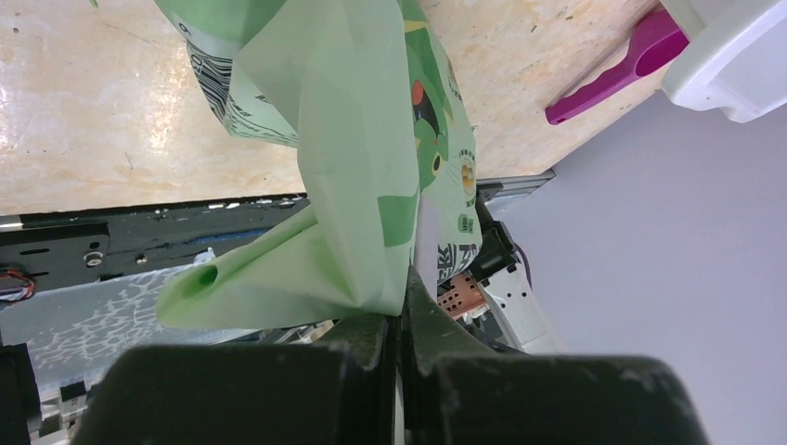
### What's the along-axis gap between the gripper tips and the green bag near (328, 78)? I need it in meters. Reply in plain English.
Looks like 0.009 m.

### Is the target, the green bag, left or right of where the fingers are? Reply in plain English.
Going by the photo, left.

